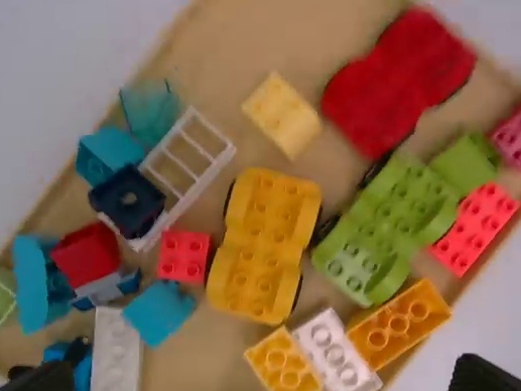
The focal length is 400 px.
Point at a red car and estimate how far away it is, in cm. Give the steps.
Position in the image: (398, 81)
Edge pixels: (342, 131), (451, 32)
Size in pixels = sqrt((451 - 342)^2 + (131 - 32)^2) = 147 px
Real size ≈ 9.1 cm
Depth = focal length * real size / size in pixels = 400 * 9.1 / 147 = 24.8 cm
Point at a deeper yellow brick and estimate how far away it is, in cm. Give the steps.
Position in the image: (282, 367)
Edge pixels: (262, 383), (303, 357)
Size in pixels = sqrt((303 - 262)^2 + (383 - 357)^2) = 49 px
Real size ≈ 3.2 cm
Depth = focal length * real size / size in pixels = 400 * 3.2 / 49 = 26.1 cm
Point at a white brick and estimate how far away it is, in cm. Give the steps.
Position in the image: (337, 359)
Edge pixels: (317, 372), (354, 347)
Size in pixels = sqrt((354 - 317)^2 + (372 - 347)^2) = 45 px
Real size ≈ 3.0 cm
Depth = focal length * real size / size in pixels = 400 * 3.0 / 45 = 26.7 cm
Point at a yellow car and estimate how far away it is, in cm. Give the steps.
Position in the image: (268, 212)
Edge pixels: (244, 316), (283, 175)
Size in pixels = sqrt((283 - 244)^2 + (316 - 175)^2) = 146 px
Real size ≈ 9.6 cm
Depth = focal length * real size / size in pixels = 400 * 9.6 / 146 = 26.3 cm
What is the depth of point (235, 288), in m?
0.256
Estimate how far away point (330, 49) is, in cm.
27.6
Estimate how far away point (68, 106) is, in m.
0.285
